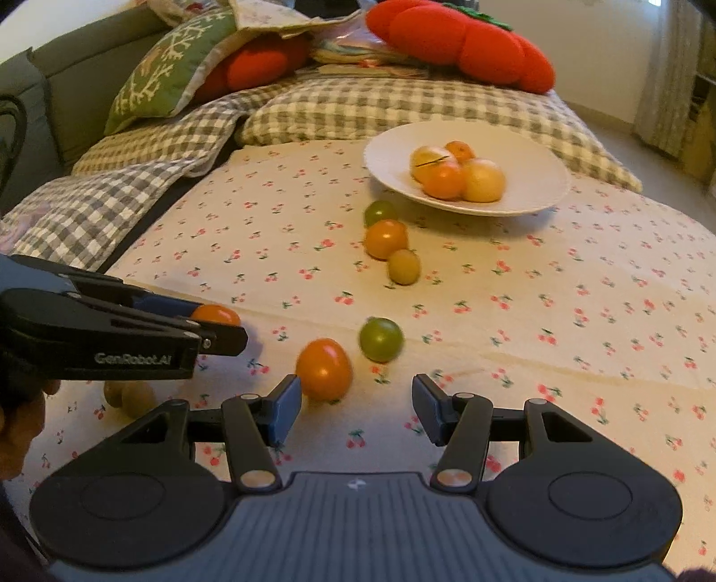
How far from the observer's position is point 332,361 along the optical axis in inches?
7.21

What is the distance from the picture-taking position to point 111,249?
0.309 metres

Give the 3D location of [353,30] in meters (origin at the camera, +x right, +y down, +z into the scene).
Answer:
(-0.005, -0.583, 0.534)

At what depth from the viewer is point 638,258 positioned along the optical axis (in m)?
0.251

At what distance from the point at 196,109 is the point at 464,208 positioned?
501 mm

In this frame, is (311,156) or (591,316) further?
(311,156)

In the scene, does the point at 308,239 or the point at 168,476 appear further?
the point at 308,239

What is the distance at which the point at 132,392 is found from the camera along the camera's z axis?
7.16 inches

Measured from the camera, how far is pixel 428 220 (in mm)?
300

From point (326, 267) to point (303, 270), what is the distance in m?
0.019

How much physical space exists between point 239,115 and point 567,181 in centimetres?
45.5

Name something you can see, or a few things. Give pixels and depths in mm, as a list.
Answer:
- white plate (528, 179): 296 mm

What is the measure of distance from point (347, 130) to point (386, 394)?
0.378 meters

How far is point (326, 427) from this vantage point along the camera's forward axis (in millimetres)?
182

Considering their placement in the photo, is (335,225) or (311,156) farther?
(311,156)

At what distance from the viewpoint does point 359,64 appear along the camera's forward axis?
55.6cm

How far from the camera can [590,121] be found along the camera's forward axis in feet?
5.076

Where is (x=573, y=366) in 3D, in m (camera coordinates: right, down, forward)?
(0.148, 0.042, 0.189)
